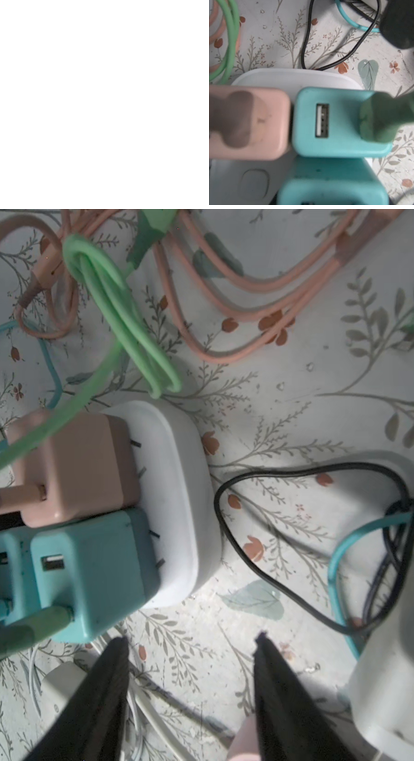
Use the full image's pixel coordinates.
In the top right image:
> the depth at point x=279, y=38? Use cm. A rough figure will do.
15 cm
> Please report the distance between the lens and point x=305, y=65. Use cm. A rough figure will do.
15 cm
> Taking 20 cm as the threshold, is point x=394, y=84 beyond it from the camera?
No
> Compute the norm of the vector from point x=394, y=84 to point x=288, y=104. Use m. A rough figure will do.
0.12 m
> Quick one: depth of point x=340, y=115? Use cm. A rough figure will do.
7 cm
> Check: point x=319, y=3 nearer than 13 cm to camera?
No
